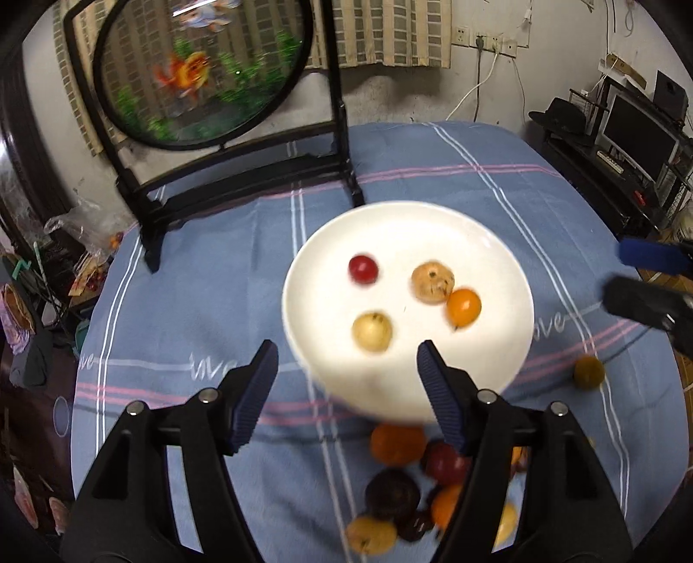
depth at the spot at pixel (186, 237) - 370 mm
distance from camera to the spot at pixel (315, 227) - 359 mm
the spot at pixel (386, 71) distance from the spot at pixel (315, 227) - 822 mm
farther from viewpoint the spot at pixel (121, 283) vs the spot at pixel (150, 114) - The spot at pixel (121, 283)
